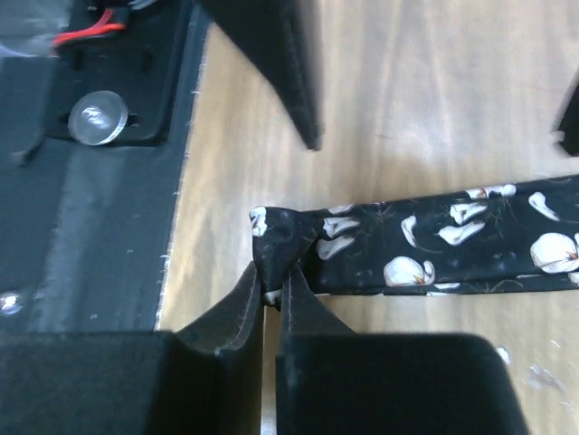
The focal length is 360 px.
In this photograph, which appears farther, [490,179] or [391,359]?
[490,179]

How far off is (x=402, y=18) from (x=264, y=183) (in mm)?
107

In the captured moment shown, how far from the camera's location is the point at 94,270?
172mm

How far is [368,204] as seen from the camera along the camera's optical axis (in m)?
0.156

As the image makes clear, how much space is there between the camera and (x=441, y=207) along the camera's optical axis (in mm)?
147

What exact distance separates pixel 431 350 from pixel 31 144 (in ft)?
0.736

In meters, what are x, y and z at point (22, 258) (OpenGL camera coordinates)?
(-0.136, -0.020, -0.177)

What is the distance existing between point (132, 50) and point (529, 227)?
0.208 metres

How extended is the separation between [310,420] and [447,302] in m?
0.134

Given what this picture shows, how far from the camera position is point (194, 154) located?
17.7 cm

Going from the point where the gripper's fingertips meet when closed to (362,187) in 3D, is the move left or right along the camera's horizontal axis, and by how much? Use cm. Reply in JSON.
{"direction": "right", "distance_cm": 3.8}

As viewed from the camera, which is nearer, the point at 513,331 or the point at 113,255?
the point at 513,331

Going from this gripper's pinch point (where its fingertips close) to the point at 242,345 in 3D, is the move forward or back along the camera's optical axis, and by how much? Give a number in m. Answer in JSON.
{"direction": "back", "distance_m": 0.082}

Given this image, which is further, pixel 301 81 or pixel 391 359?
pixel 301 81

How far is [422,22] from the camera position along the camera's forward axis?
6.79 inches

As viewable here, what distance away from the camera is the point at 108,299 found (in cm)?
16.8

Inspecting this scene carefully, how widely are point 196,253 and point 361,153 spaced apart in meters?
0.089

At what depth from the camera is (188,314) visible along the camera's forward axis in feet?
0.529

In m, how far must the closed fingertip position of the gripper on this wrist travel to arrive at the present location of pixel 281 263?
0.025

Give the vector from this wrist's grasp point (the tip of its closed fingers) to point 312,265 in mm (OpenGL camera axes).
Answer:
(15, 0, -2)

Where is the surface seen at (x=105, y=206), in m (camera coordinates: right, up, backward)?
(-0.094, 0.007, -0.178)

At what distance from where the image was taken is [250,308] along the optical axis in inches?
3.62

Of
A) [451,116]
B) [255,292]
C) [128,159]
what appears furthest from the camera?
[128,159]

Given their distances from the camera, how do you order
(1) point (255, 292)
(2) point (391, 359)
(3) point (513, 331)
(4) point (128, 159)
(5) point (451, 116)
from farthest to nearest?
(4) point (128, 159), (5) point (451, 116), (3) point (513, 331), (1) point (255, 292), (2) point (391, 359)

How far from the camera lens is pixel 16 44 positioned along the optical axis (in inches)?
8.02

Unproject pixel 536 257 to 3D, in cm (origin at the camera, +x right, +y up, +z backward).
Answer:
(9.5, -1.5, -13.6)

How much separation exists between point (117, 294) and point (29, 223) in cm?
6.3
